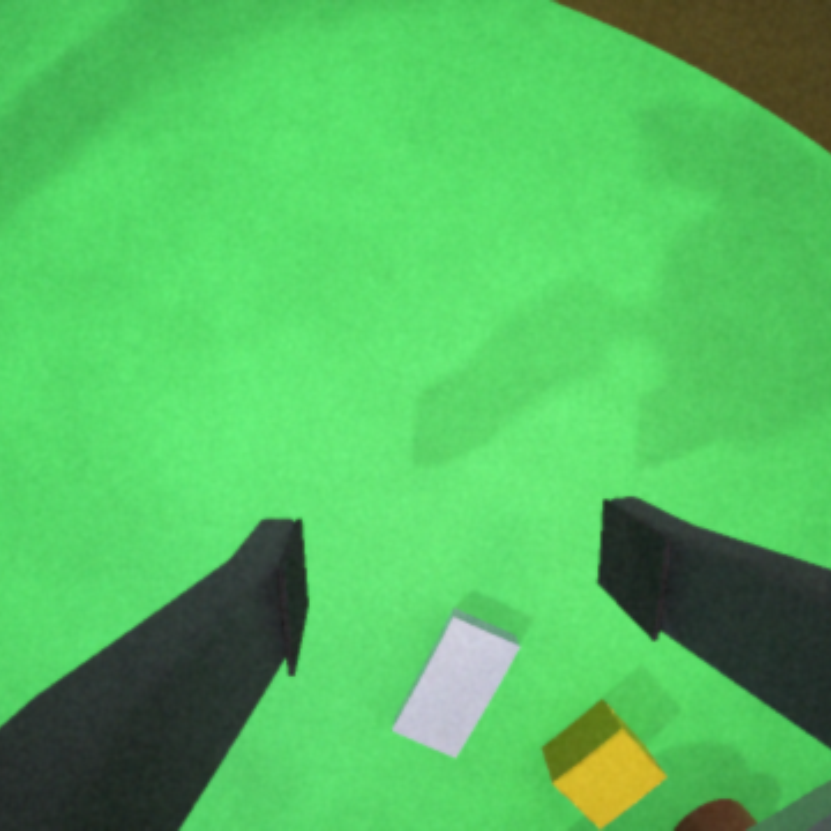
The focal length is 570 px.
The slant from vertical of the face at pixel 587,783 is 90°.
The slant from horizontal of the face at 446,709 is 0°.
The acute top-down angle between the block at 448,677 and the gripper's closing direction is 62°.
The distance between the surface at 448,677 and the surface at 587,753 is 2.3 inches.
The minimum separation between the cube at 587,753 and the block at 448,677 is 1.3 inches.
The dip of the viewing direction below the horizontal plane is 83°.
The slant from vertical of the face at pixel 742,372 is 90°.
